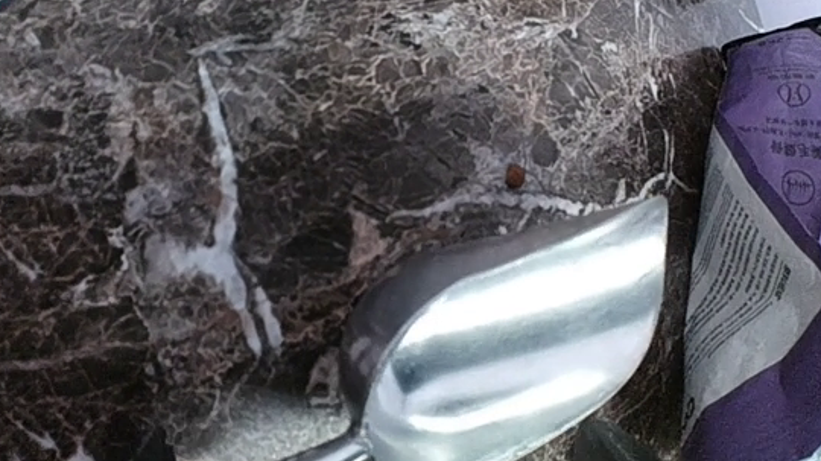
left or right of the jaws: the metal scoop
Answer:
right
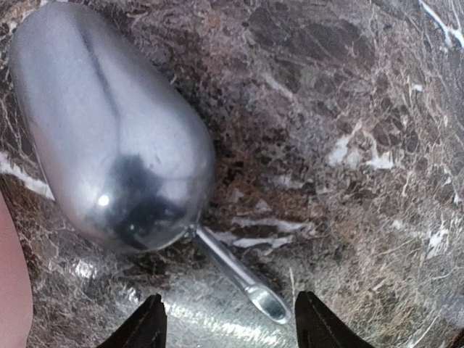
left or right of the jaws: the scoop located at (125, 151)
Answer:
left
